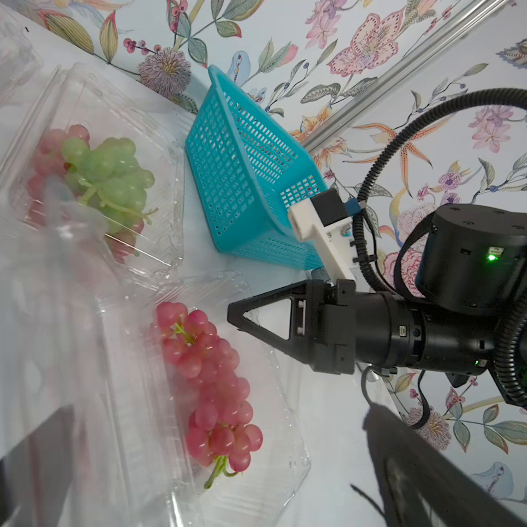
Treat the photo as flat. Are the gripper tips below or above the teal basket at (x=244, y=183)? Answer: Below
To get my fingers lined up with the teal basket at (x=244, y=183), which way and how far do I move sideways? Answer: Right 0.9in
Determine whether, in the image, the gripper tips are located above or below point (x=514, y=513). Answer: Above
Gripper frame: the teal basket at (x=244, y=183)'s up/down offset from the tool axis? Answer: Up 0.1in
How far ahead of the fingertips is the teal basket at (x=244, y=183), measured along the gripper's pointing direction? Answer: 11.2in
